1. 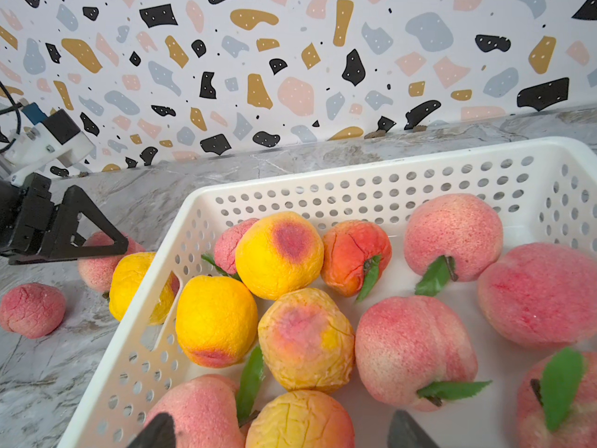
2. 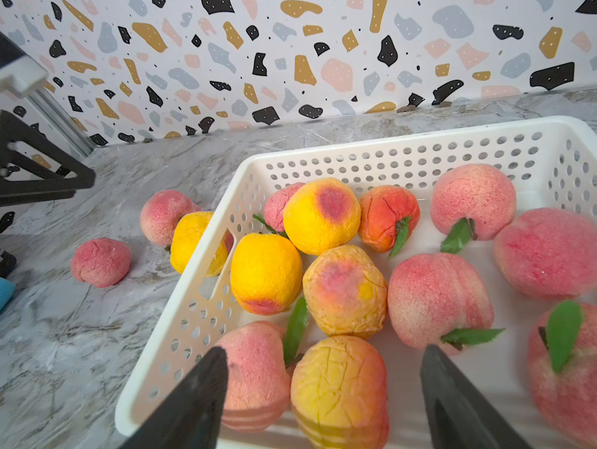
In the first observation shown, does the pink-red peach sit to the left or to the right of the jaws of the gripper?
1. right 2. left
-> 1. right
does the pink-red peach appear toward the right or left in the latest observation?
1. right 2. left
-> 1. right
